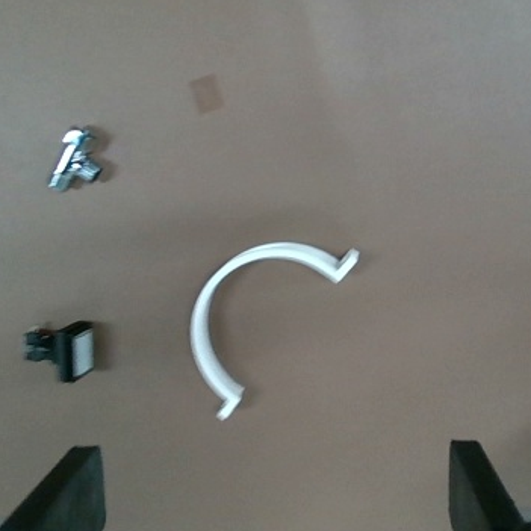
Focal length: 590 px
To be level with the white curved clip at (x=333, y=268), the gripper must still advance 35.6 cm.
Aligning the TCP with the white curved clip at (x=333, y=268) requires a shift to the right.
